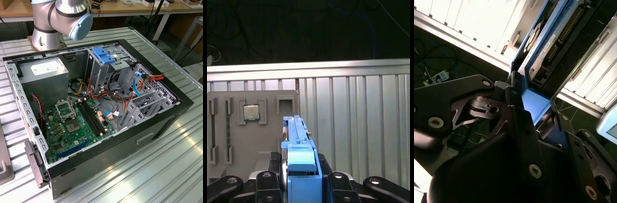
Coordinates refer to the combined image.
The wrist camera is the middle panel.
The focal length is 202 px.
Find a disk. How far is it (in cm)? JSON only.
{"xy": [296, 137], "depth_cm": 16.3}
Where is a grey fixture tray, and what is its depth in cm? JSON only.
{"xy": [250, 127], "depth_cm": 45.7}
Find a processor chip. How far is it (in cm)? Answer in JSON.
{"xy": [250, 112], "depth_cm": 44.7}
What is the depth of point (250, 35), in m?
1.282
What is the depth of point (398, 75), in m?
0.475
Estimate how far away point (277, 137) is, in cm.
46.0
